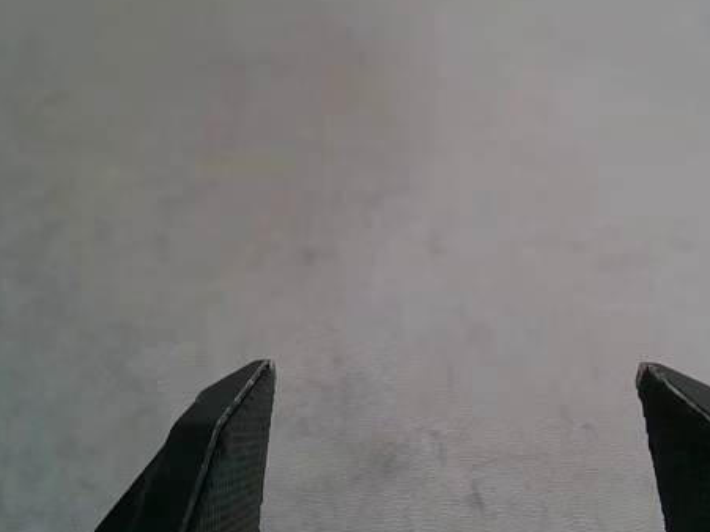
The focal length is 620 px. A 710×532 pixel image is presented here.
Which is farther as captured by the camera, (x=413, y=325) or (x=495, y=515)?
(x=413, y=325)

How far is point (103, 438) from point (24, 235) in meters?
0.07

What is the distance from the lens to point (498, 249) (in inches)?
7.54

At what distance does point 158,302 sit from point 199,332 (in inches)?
0.64

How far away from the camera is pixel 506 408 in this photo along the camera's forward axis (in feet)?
0.52

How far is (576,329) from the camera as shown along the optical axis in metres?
0.17

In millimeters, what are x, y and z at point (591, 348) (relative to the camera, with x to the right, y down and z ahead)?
(67, 23, 170)

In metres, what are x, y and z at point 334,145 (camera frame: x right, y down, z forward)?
(-0.007, -0.042, 0.216)

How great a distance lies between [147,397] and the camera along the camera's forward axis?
0.16 metres

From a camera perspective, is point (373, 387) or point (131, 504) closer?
point (131, 504)

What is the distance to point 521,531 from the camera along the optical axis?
0.14 metres

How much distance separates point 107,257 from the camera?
18.5 centimetres

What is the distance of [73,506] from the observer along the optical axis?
0.460 ft

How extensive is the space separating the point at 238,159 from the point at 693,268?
15.2cm

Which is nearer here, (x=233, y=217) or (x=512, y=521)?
(x=512, y=521)

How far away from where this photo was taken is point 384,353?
0.17m

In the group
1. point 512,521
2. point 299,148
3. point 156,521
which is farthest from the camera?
point 299,148

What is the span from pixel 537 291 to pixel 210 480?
132 millimetres

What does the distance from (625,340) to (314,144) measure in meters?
0.12

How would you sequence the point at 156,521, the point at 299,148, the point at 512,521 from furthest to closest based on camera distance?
the point at 299,148, the point at 512,521, the point at 156,521

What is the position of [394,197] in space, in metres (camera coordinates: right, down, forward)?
(0.013, -0.022, 0.203)

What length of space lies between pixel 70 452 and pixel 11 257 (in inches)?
2.66

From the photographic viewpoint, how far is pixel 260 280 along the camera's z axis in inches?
7.15
